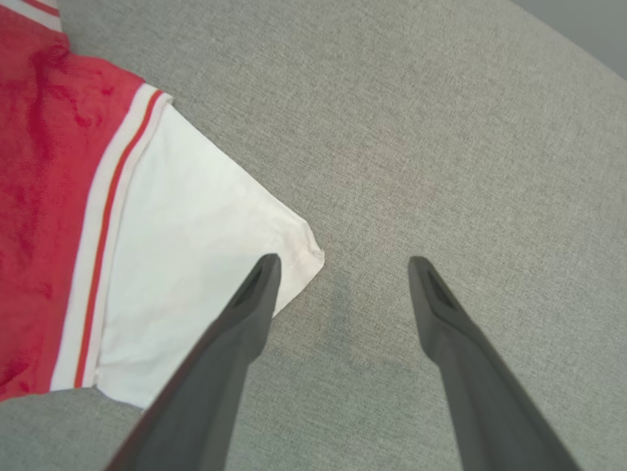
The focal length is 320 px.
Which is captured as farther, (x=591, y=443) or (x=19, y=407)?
(x=591, y=443)

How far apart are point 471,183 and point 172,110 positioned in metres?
0.18

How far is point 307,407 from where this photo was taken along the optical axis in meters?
0.18

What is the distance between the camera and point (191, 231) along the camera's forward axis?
175 millimetres

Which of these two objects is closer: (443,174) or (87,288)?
(87,288)

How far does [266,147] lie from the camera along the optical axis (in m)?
0.18

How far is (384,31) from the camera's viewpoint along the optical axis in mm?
200

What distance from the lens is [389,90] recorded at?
0.20m

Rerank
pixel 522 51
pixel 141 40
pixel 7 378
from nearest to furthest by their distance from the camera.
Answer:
pixel 7 378, pixel 141 40, pixel 522 51

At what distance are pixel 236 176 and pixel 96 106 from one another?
0.260ft

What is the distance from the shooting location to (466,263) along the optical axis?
0.630 feet

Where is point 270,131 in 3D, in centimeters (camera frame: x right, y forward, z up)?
(-2.4, 18.4, 5.9)

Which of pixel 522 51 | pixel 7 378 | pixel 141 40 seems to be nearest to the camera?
pixel 7 378

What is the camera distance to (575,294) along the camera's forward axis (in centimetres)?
20.2

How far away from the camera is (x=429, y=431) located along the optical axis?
0.18 metres

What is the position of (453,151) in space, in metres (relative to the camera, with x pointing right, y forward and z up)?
(0.088, 0.197, 0.053)

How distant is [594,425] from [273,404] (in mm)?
215

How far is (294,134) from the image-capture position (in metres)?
0.18

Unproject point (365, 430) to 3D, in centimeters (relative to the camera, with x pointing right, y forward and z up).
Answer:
(2.9, 17.8, -11.0)

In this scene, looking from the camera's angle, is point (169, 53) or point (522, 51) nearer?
point (169, 53)

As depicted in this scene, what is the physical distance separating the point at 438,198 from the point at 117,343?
0.19 m

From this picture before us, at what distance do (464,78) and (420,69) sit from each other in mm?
31

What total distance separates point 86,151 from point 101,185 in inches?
0.75
